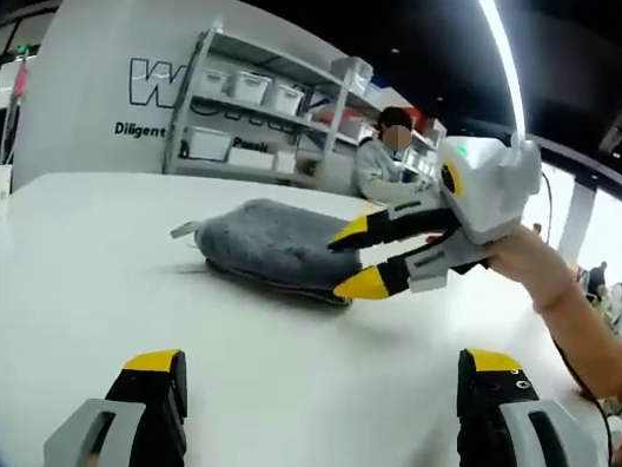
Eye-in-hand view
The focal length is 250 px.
Checking: how far is the spot at column 169, row 96 from the folded towel at column 272, row 244? Report lengths in m. No need to be exact. Number only.
2.48
So how far is the spot at column 141, row 326 from the spot at column 412, row 203? Report lengths in m. No need to be exact. Number only.
0.26
Estimate depth: the folded towel at column 272, row 244. Report lengths in m. No need to be exact. Number only.
0.25
Given the spot at column 405, row 377 and the spot at column 392, row 354, return the one closer to the camera.
spot at column 405, row 377
Is the spot at column 412, row 203 more remote from the camera than the spot at column 141, row 326?
Yep.
Tell me the distance between the spot at column 392, row 354 and the spot at column 225, row 315. Report lengths in m. No need to be exact. Number only.
0.15
I want to know how far the spot at column 169, row 96 is from the camera. Report lengths in m. No need to be exact. Number only.
1.85
Estimate how far the spot at column 321, row 183 lies from the spot at column 405, row 377 in the physical scene. Report lengths in m. No need to be exact. Number only.
1.70
